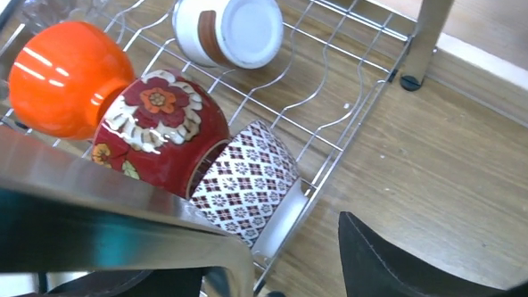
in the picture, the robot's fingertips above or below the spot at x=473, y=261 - Above.
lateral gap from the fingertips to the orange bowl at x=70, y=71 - 170 mm left.
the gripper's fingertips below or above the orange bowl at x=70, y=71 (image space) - Below.
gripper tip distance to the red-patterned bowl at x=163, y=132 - 126 mm.
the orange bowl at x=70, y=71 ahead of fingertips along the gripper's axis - 166 mm.
